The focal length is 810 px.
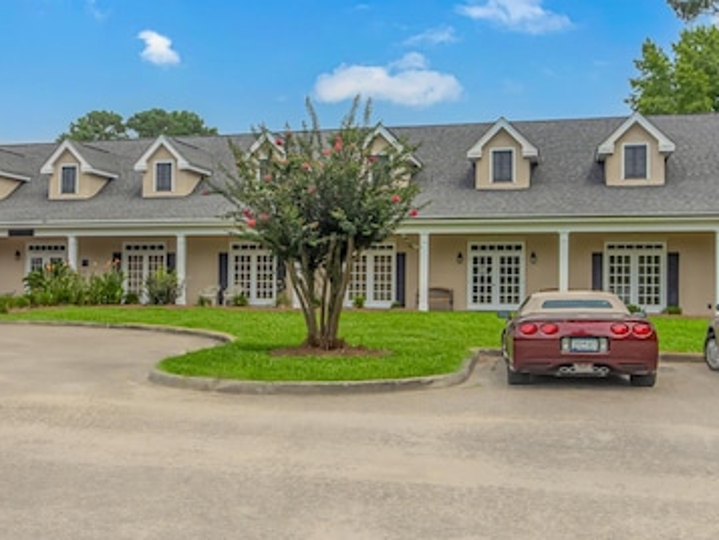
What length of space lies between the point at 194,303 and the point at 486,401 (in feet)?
68.4

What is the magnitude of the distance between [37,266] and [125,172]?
5.41m

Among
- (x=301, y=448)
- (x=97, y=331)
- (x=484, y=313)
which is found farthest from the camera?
(x=484, y=313)

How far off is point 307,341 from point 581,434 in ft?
22.3

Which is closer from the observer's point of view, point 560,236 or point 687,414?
point 687,414

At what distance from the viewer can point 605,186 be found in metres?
27.6

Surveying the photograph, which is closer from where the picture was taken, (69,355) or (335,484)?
(335,484)

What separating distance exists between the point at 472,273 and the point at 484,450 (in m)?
21.2

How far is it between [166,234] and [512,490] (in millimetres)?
24159

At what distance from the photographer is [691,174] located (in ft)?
90.9

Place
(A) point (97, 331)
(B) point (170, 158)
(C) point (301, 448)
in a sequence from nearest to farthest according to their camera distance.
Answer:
(C) point (301, 448)
(A) point (97, 331)
(B) point (170, 158)

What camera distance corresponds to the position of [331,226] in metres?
13.2

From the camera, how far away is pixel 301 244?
13045mm

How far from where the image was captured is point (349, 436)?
7.57 m

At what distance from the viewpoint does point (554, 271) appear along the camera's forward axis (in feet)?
90.3

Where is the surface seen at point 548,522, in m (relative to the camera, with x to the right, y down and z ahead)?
(1.14, 1.54, 5.02)

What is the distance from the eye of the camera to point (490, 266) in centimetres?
2794

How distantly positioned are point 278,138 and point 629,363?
747 centimetres

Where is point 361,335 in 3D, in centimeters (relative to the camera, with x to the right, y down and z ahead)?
(2, 135, 1681)

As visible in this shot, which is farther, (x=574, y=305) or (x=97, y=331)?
(x=97, y=331)

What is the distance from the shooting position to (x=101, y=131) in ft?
230

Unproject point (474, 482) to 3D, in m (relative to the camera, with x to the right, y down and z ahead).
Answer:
(0.82, 1.54, 5.96)

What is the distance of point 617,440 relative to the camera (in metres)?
7.61
